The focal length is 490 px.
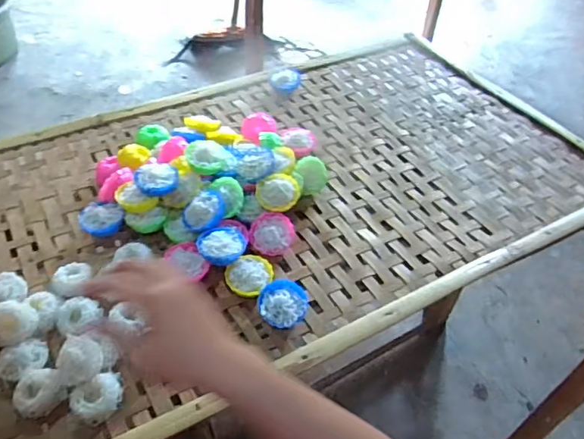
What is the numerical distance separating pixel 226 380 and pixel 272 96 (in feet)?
2.273

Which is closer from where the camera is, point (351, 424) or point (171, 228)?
point (351, 424)

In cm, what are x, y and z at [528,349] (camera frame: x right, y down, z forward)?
(46.7, 25.8, 94.5)

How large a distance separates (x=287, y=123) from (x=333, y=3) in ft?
4.253

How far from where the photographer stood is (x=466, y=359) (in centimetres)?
94.4

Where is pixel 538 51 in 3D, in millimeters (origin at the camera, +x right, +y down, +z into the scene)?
(902, -613, 1768)

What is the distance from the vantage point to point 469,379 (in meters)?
0.916

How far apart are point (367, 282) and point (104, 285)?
1.264 ft

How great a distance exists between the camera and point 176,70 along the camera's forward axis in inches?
65.21

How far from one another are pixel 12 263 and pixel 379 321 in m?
0.508

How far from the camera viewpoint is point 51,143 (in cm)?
86.0

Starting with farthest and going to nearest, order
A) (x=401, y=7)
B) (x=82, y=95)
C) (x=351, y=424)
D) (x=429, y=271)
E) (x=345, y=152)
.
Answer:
(x=401, y=7)
(x=82, y=95)
(x=345, y=152)
(x=429, y=271)
(x=351, y=424)

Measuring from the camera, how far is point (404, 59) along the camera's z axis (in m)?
1.060

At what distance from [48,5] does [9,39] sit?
0.341 meters

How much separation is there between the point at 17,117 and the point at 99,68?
0.329 meters

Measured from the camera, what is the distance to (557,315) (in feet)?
3.234

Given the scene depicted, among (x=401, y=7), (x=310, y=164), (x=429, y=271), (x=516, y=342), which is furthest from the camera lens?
(x=401, y=7)

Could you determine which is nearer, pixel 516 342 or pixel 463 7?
pixel 516 342

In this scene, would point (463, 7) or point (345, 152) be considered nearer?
point (345, 152)

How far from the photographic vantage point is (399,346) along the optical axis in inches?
37.05

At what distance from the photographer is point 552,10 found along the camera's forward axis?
6.018 ft

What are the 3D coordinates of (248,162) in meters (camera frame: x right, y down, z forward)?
(-0.064, -0.084, 0.728)

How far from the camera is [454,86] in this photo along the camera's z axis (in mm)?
1003
